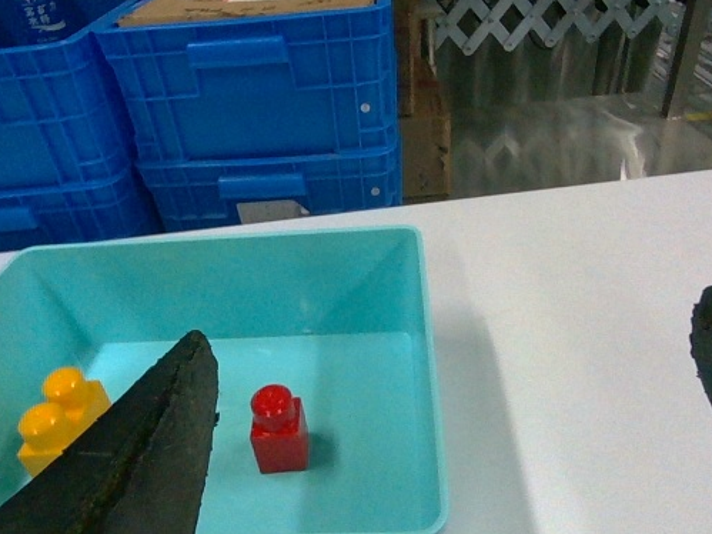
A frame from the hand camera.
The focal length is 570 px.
**Question:** Depth reading at the surface at (171, 431)?
**Answer:** 8.0 centimeters

**Question:** Work out how far the surface at (424, 533) is from the surface at (550, 474).
**Answer:** 16.2 centimeters

**Question:** Give the pixel coordinates of a red block. Write 'unknown' for anything that's not in the picture.
**Answer:** (277, 429)

